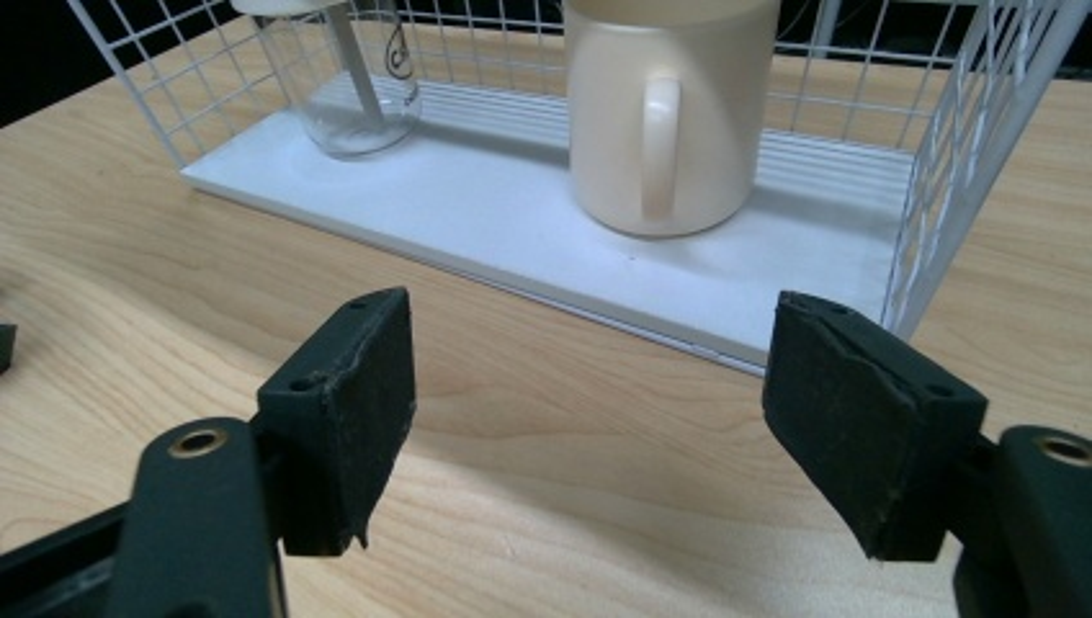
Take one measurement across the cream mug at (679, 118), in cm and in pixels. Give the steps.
Real size ~ 7.6 cm
Opposite edges: (570, 118), (761, 118)
Apparent size = 761 - 570 = 191 px
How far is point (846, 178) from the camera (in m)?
0.266
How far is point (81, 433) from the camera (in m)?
0.233
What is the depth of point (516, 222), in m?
0.270
